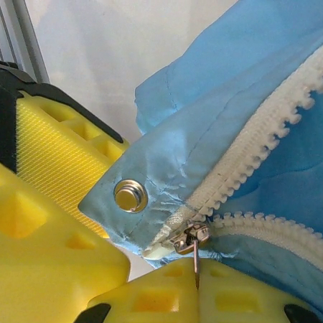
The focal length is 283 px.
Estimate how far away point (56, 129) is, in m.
0.099
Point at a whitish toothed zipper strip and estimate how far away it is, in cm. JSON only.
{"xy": [289, 108], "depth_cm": 7.0}
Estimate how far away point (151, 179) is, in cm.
8.7
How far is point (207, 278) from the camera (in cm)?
7.6
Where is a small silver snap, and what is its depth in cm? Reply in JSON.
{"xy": [131, 195], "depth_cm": 8.8}
